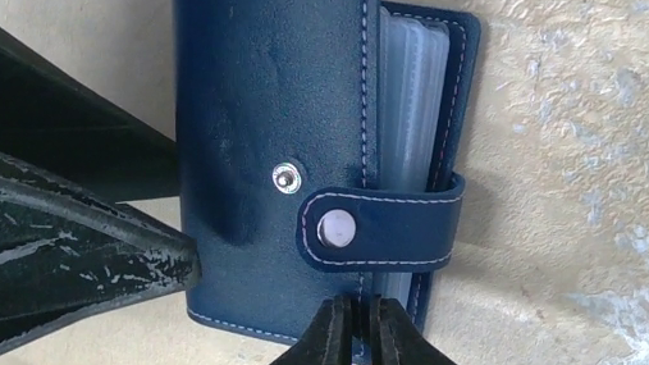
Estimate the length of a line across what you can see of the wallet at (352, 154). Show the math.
Actual size: about 7.9 cm
Opposite edges: (180, 156), (455, 153)
Apparent size = sqrt((455 - 180)^2 + (156 - 153)^2) = 275 px
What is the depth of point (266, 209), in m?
0.153
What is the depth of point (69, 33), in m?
0.200
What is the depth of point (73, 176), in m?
0.167
